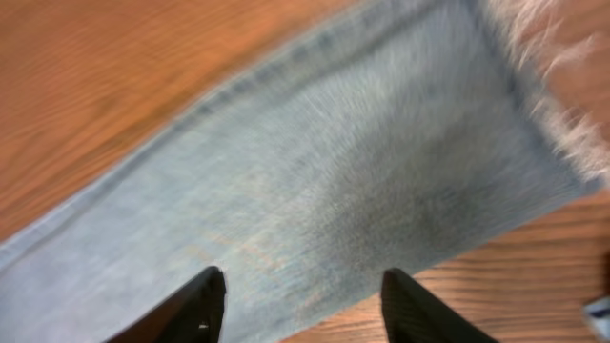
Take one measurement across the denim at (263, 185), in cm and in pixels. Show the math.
Real size ≈ 16.8 cm
Opposite edges: (217, 88), (326, 316)
Size in pixels = sqrt((326 - 217)^2 + (316 - 88)^2) = 253 px
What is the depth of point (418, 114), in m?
0.163
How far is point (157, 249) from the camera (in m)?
0.250
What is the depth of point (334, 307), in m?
0.206
